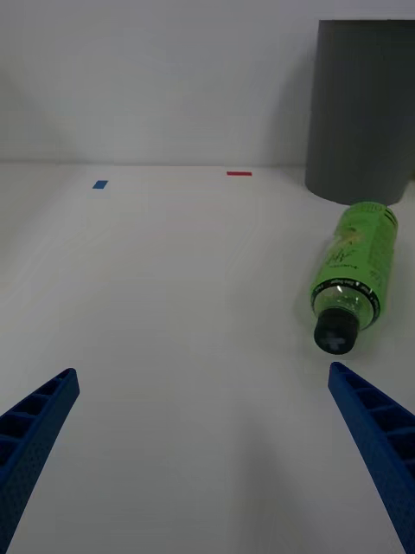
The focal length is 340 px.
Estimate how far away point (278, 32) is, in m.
0.53
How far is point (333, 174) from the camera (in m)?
0.51
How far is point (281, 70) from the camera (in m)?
0.56
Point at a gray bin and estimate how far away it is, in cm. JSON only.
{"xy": [362, 108], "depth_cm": 43.6}
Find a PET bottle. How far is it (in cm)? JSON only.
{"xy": [357, 269], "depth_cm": 27.8}
